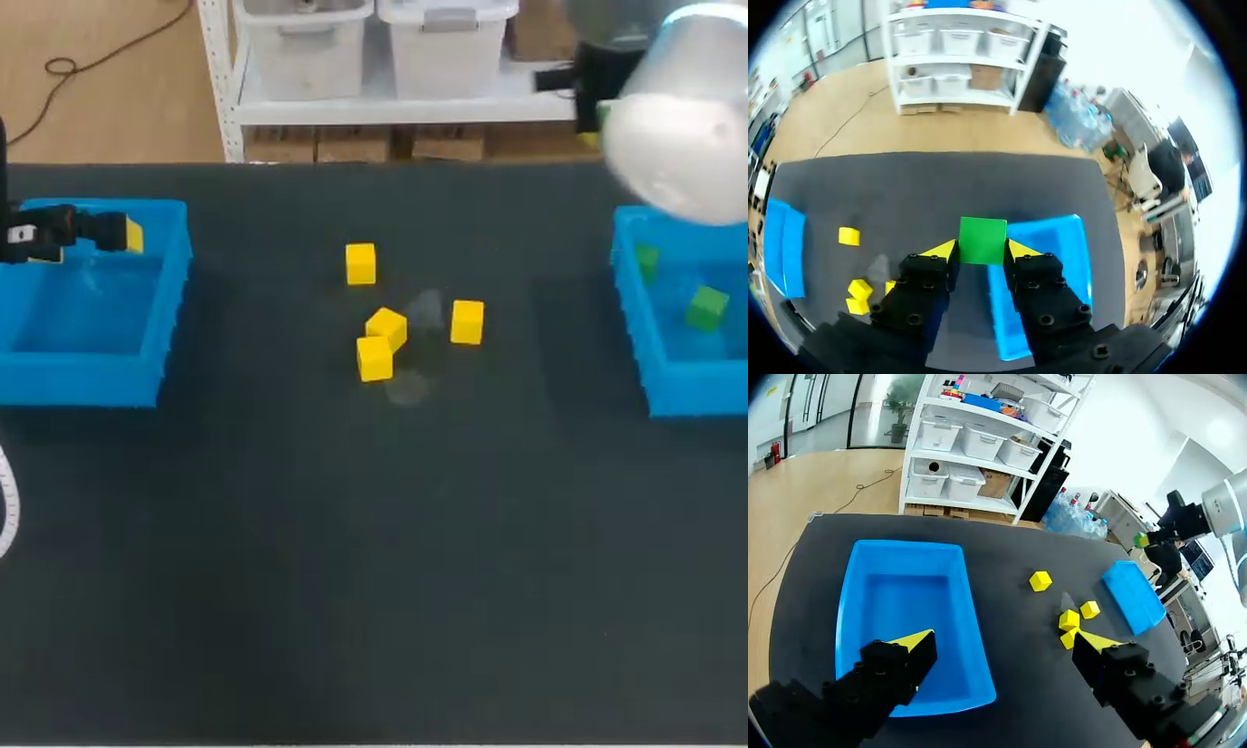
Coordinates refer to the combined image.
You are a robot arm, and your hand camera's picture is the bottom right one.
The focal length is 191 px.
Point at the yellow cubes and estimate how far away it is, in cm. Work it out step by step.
Pixel: (1040, 579)
Edge pixels: (1030, 585), (1049, 575)
Apparent span = √((1049 - 1030)² + (585 - 575)²) = 21 px
Actual span ≈ 4.6 cm
Distance = focal length · actual span / apparent span = 191 · 4.6 / 21 = 41.8 cm
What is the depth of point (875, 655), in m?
0.062
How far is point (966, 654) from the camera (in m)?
0.230
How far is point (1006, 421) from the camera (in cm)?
113.4
